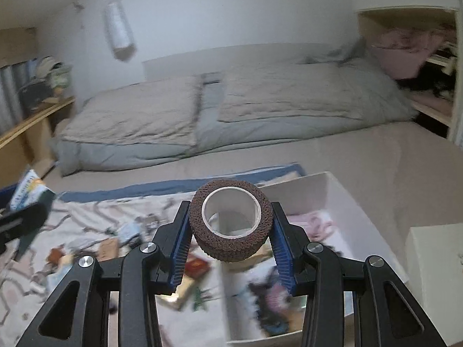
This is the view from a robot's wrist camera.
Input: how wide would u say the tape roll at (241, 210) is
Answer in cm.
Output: 4.0 cm.
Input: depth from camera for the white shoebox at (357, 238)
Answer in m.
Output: 0.335 m.
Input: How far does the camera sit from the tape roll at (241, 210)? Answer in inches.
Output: 4.8 in.
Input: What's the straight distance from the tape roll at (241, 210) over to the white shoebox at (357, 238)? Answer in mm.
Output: 344 mm.
